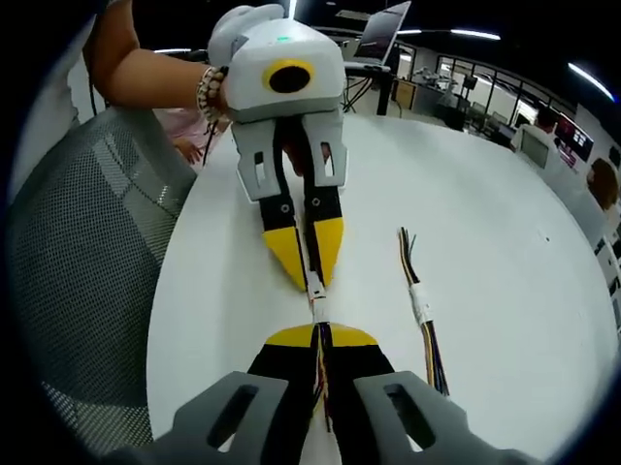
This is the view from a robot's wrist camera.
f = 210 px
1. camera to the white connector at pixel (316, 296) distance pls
145 mm.
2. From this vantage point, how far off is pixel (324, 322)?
131 mm.
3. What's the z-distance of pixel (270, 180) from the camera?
136 mm.
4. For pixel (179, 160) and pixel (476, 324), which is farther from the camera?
Pixel (179, 160).
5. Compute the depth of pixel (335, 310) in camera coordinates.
145 mm.
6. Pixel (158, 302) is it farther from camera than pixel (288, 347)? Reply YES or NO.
YES.
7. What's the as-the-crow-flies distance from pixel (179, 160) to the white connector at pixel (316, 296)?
284 mm.
